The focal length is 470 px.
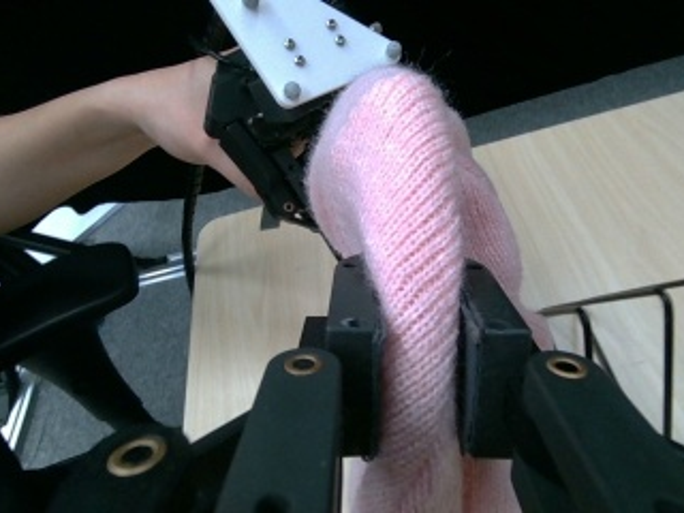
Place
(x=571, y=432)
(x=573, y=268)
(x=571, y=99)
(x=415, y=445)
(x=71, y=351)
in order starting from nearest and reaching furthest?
(x=571, y=432)
(x=415, y=445)
(x=573, y=268)
(x=71, y=351)
(x=571, y=99)

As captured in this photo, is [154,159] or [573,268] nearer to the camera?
[573,268]

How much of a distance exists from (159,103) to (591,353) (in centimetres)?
33.4

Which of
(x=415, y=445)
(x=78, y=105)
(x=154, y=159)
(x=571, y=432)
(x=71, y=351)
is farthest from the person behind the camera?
(x=154, y=159)

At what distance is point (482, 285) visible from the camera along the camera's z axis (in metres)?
0.09

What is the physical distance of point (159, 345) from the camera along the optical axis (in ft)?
4.32

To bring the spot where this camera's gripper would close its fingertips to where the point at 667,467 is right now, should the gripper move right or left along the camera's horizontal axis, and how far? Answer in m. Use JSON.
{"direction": "right", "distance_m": 0.022}

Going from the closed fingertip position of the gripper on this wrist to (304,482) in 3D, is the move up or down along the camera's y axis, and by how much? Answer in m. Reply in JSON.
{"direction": "down", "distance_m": 0.017}

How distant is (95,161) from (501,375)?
1.085 feet

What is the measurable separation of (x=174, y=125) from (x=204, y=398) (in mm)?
235

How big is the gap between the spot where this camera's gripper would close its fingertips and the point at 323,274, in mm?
327

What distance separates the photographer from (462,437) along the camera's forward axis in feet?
0.27

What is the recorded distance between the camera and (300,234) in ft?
1.56

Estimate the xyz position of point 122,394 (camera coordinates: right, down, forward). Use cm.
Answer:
(-28.8, 18.2, 62.1)

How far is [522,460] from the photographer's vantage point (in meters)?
0.07

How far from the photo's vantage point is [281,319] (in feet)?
1.38

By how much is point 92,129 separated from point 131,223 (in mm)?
1460

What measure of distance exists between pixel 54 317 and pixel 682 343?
0.54m

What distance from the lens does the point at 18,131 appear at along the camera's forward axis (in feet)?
1.03

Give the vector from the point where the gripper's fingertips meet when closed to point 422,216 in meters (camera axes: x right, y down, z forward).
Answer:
(0.001, -0.014, -0.028)

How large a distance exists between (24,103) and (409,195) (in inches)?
48.03

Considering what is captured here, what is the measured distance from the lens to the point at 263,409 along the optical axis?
0.06m

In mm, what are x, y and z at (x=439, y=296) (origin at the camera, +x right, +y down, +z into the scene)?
(17, 7, 82)

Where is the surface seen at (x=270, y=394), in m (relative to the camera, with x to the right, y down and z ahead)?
(-0.010, 0.019, 0.064)

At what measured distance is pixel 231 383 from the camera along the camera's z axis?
15.55 inches

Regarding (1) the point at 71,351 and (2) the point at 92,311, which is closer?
(2) the point at 92,311

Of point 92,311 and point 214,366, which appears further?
point 92,311
